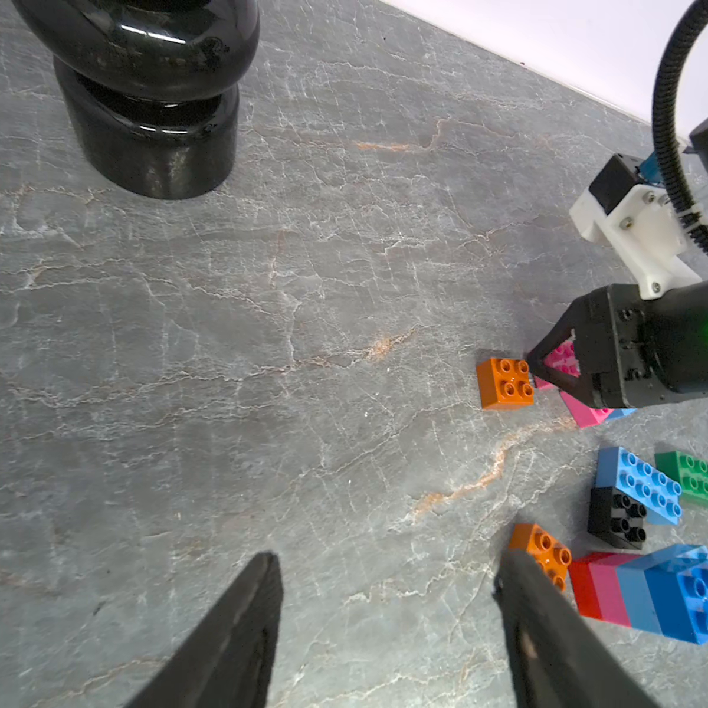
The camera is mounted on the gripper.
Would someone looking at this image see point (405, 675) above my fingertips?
no
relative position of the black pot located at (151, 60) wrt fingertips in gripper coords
4.0 inches to the left, 4.5 inches up and 5.9 inches forward
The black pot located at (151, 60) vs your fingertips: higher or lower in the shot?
higher
